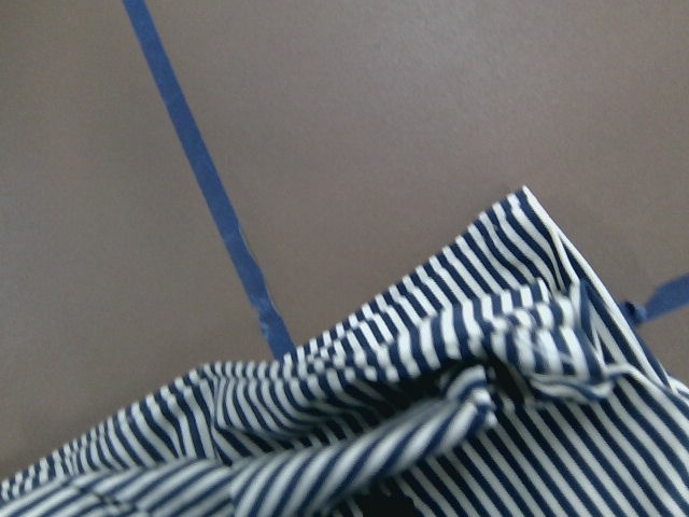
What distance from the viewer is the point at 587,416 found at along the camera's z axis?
0.171m

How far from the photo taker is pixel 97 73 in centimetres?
23.5

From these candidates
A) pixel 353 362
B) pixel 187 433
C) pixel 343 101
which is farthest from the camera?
pixel 343 101

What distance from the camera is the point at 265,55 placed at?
219 millimetres

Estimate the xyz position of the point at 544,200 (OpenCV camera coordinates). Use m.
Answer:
(0.076, -0.022, 0.191)

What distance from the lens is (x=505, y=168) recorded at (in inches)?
7.70

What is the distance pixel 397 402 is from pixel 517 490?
53mm

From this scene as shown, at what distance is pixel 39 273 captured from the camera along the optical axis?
0.753 feet

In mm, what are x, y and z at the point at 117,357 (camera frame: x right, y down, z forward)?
(-100, 44, 218)

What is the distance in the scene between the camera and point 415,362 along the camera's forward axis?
0.162 meters

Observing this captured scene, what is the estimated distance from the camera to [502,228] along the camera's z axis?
0.185 m

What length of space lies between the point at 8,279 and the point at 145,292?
0.235 feet

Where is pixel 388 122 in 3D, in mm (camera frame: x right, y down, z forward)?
(17, -56, 206)

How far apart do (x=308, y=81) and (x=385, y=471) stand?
0.515ft

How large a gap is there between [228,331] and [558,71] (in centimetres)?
16.9

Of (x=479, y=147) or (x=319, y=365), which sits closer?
(x=319, y=365)

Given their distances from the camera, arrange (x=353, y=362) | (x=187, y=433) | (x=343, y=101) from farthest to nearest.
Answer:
(x=343, y=101)
(x=187, y=433)
(x=353, y=362)

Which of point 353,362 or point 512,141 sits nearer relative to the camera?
point 353,362

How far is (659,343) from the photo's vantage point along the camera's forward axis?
0.179m

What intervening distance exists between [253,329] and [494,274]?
0.326 ft

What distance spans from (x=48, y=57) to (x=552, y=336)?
257 millimetres

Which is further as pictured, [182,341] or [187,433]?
[182,341]

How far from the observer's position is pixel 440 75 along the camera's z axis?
0.669 ft
